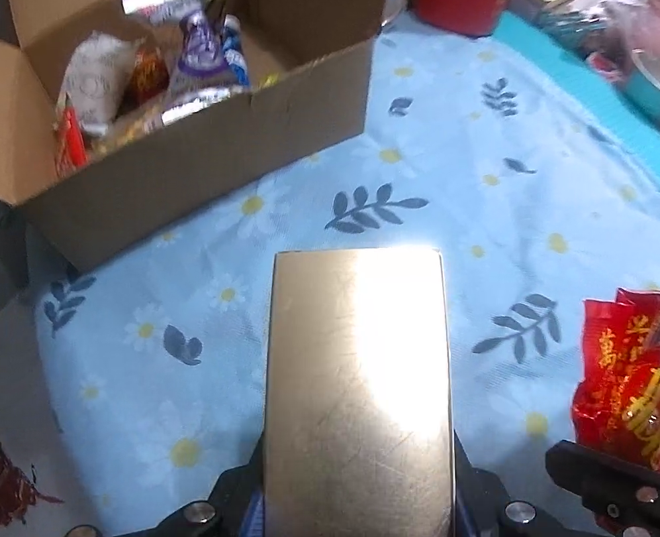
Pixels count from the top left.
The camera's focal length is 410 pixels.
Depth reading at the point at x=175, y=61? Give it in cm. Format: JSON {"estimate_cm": 24.9}
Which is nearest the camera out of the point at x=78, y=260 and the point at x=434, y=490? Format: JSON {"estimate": "point at x=434, y=490"}
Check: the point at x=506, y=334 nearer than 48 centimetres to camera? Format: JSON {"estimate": true}
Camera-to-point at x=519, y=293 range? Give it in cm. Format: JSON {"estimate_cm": 23.4}
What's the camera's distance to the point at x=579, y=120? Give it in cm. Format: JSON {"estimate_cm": 31.2}
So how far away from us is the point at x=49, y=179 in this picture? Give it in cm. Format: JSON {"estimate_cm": 24.7}
